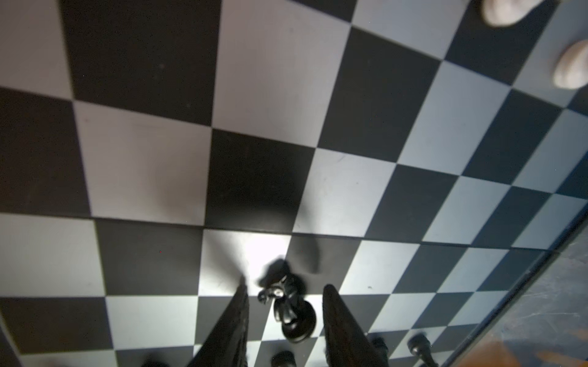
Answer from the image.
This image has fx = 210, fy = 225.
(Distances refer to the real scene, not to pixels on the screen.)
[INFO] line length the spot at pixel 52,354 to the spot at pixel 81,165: 9 cm
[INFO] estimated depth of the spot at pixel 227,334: 7 cm
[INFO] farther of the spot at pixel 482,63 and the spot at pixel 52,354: the spot at pixel 52,354
